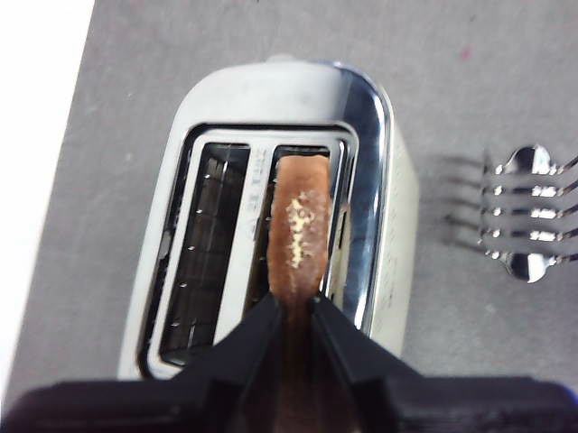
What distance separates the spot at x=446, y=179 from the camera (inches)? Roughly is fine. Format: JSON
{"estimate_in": 15}

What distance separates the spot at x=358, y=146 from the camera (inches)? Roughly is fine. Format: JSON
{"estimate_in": 9}

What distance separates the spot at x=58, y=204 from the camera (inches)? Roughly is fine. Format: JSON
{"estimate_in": 23}

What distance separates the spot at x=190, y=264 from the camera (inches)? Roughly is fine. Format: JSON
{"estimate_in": 11}

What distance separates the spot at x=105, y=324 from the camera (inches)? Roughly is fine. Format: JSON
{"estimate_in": 20}

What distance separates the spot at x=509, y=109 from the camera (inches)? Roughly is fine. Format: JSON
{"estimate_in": 15}

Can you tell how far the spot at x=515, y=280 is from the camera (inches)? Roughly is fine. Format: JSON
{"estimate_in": 14}

